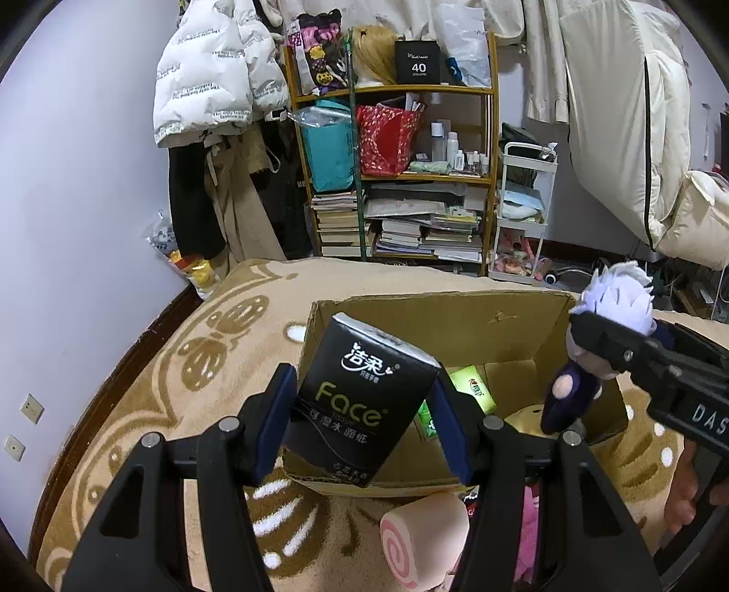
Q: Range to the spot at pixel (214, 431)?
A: About 6.7 cm.
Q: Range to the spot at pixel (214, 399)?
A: About 28.7 cm.
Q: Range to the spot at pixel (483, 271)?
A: About 103.9 cm.
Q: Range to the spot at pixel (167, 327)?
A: About 103.3 cm.
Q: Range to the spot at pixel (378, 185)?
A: About 99.8 cm.
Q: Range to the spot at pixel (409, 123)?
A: About 79.2 cm.
